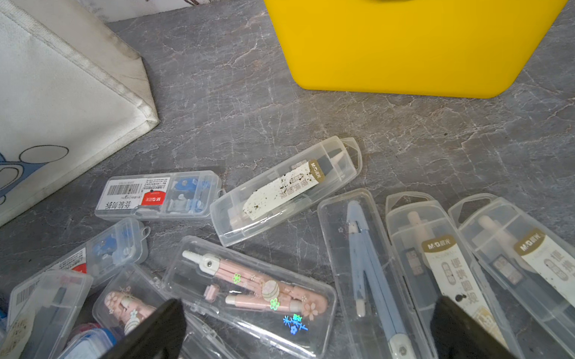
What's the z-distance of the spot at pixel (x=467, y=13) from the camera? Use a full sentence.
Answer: The z-distance from the camera to the spot at pixel (x=467, y=13) is 153 mm.
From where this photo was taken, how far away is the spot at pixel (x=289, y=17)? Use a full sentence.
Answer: The camera sees the spot at pixel (x=289, y=17) at a depth of 194 mm.
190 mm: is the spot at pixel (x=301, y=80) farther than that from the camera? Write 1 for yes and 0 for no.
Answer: 1
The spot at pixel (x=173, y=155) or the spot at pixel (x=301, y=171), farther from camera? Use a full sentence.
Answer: When the spot at pixel (x=173, y=155) and the spot at pixel (x=301, y=171) are compared by camera distance, the farther is the spot at pixel (x=173, y=155).
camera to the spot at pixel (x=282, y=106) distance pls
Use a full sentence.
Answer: The estimated depth of the spot at pixel (x=282, y=106) from the camera is 276 mm.
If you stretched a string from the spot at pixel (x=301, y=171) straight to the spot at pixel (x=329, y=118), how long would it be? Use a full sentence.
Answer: A string stretched from the spot at pixel (x=301, y=171) to the spot at pixel (x=329, y=118) would measure 70 mm.
